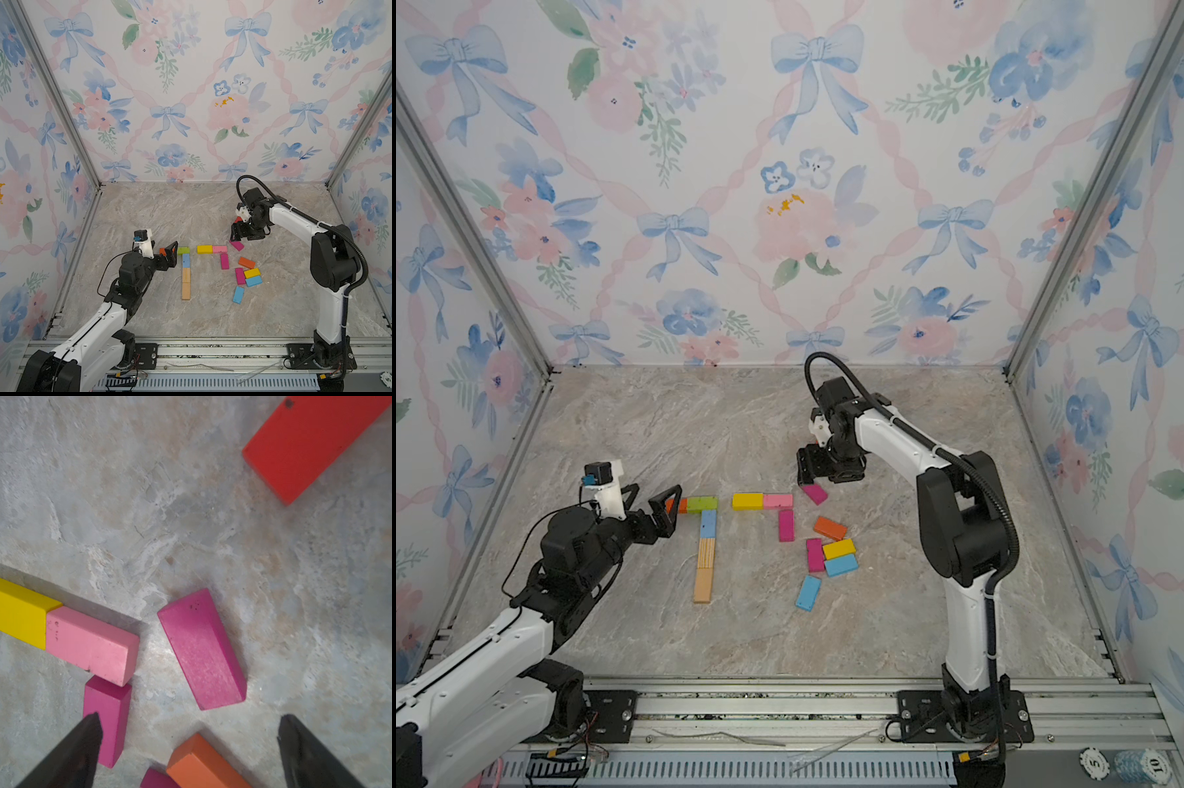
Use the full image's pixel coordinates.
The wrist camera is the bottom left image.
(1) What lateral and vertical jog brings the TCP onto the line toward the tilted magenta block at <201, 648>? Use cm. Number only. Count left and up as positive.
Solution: (-0.3, +0.6)
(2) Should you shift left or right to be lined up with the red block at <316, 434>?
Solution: right
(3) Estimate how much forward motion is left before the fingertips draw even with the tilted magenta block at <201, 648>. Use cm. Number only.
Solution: 4.0
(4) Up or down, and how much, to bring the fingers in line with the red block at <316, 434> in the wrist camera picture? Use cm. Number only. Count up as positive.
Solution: +9.9
